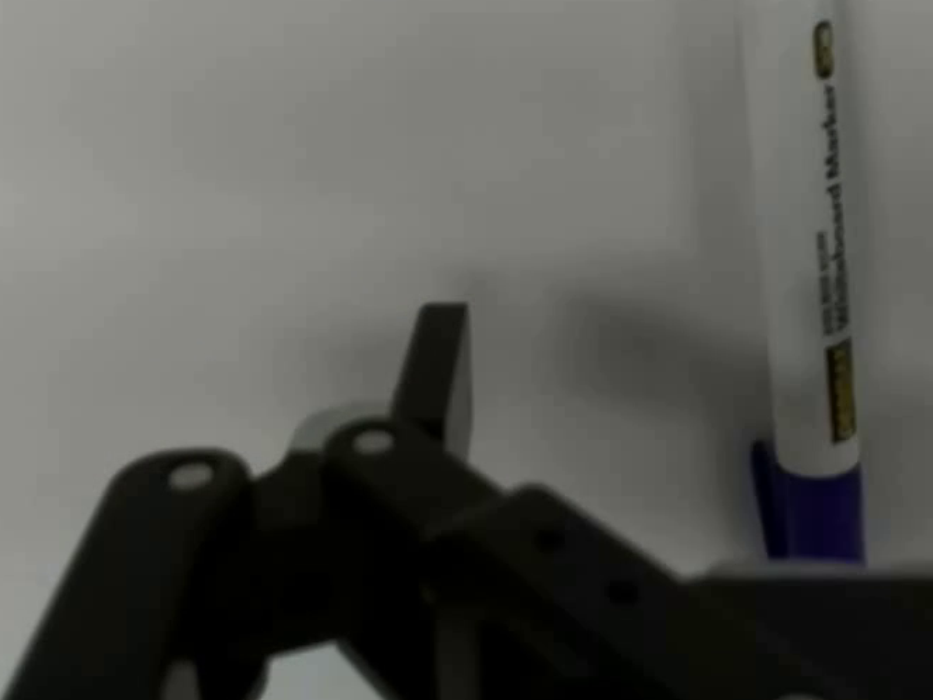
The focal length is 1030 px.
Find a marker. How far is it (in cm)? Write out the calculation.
Pixel: (794, 48)
Endpoints: (759, 253), (849, 251)
Size in the image = √((849 − 759)² + (253 − 251)²) = 90 px
Actual size ≈ 1.5 cm
Distance from the camera = focal length × actual size ÷ size in the image = 1030 × 1.5 ÷ 90 = 17.2 cm
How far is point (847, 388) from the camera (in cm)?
18.5
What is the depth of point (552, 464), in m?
0.211
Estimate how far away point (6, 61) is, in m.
0.189
